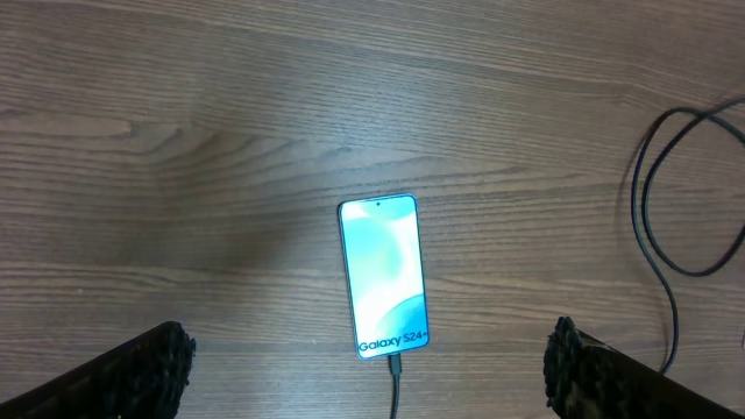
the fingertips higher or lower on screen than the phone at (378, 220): Lower.
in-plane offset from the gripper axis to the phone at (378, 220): Right by 0.6 cm; down by 9.5 cm.
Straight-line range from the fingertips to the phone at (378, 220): 26.7 cm.
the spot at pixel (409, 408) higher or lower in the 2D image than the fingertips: Lower.
